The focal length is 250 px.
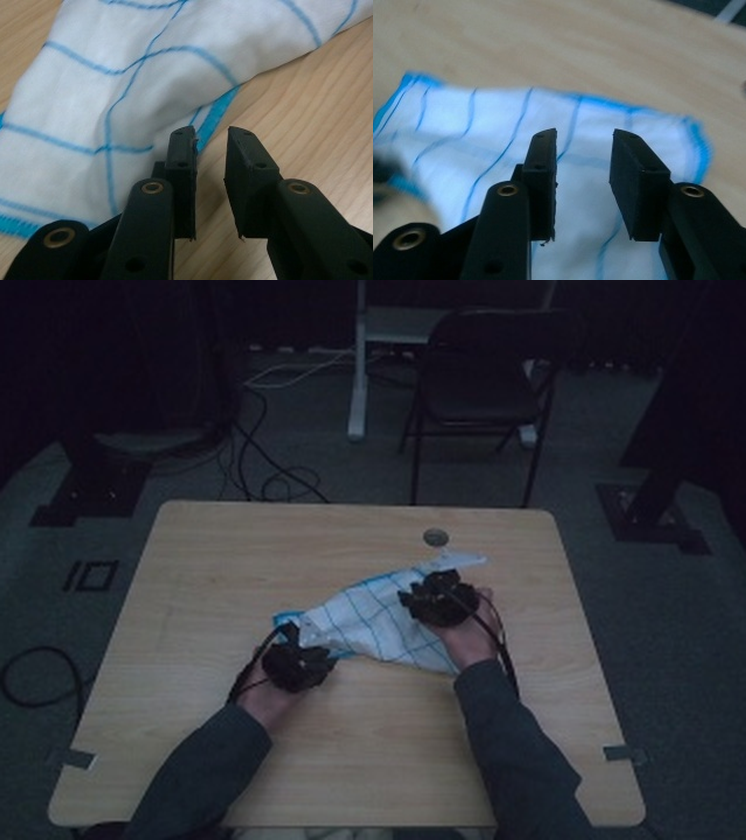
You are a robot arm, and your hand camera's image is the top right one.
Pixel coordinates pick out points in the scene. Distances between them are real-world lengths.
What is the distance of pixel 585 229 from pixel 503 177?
74 mm

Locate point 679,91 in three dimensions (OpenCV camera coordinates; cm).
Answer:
(11.5, -4.6, 24.2)

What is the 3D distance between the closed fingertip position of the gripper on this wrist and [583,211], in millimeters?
84

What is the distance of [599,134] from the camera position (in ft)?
0.717

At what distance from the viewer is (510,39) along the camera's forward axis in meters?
0.295

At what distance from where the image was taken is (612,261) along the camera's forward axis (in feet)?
0.541

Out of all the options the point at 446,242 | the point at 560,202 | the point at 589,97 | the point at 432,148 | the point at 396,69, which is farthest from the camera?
the point at 396,69

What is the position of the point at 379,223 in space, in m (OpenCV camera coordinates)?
(-0.132, 0.061, 0.184)

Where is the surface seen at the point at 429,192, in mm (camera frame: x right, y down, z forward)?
(-101, 40, 195)

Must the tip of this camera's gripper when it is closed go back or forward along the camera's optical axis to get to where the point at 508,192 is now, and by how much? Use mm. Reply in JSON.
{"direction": "back", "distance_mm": 39}

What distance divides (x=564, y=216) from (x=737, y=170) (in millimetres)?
139

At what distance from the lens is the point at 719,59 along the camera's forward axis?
0.864 feet

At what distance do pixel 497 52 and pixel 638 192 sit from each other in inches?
10.06

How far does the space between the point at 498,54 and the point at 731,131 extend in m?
0.242

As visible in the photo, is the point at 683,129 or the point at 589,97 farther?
the point at 589,97

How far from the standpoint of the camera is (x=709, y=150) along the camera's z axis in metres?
0.206

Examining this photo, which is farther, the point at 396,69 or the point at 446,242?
the point at 396,69

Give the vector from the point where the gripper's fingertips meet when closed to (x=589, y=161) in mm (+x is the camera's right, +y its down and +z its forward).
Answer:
(15, 11, 93)

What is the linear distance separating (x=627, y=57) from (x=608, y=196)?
15.8 centimetres

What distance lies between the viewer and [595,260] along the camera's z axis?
16.6 centimetres

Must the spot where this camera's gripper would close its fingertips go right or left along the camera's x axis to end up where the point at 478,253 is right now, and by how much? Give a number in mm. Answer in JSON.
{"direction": "left", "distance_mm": 25}

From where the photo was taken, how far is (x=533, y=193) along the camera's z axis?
7.6 cm

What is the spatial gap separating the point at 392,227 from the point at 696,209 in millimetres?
201

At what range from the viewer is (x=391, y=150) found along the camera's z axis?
8.55 inches

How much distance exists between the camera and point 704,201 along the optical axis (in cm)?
6.6

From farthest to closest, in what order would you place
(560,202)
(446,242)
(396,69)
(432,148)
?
(396,69)
(432,148)
(560,202)
(446,242)

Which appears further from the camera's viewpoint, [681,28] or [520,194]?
[681,28]
